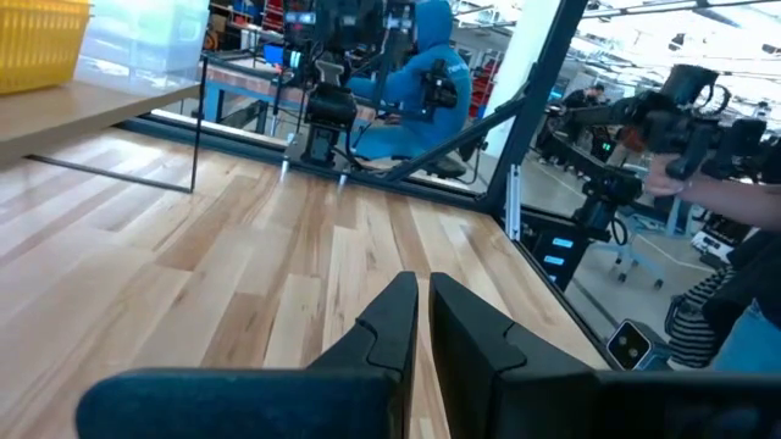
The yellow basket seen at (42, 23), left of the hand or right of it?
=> Left, as far as I can tell.
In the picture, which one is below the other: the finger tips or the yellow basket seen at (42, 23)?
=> The finger tips appear below the yellow basket seen at (42, 23) in the picture.
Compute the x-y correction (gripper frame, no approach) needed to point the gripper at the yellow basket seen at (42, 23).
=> It's 0.255 m to the left and 0.093 m up in the gripper's frame.
